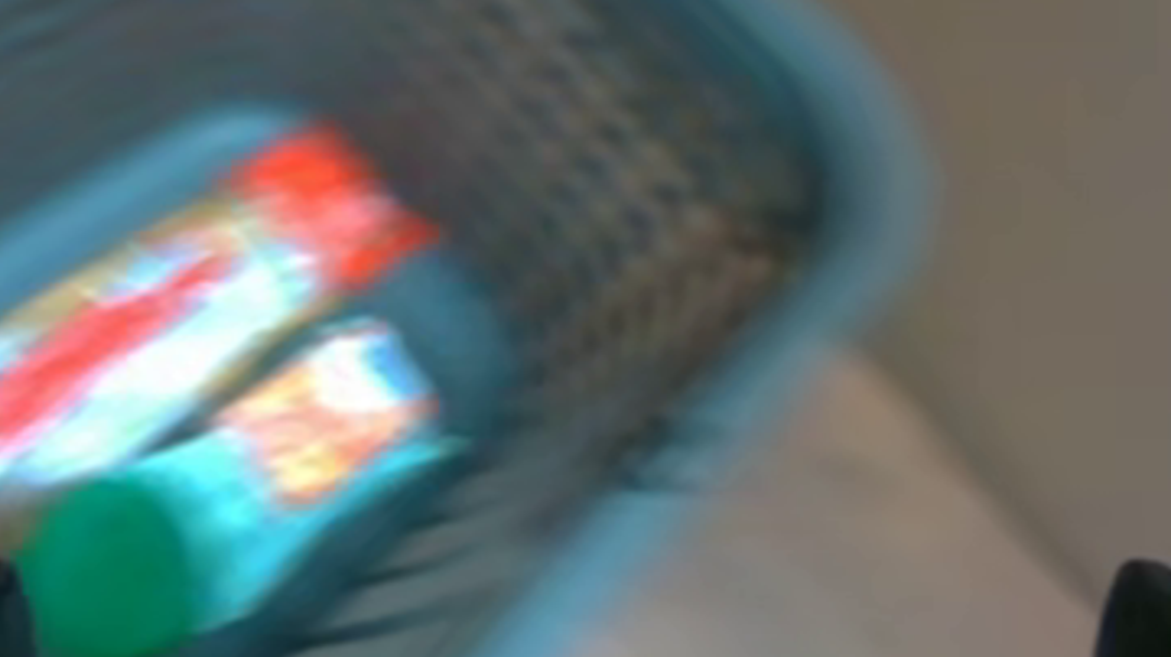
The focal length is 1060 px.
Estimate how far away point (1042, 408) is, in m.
0.619
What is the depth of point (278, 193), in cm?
52.2
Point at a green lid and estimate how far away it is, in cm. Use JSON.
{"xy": [112, 564], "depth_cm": 39.2}
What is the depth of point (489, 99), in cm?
48.7
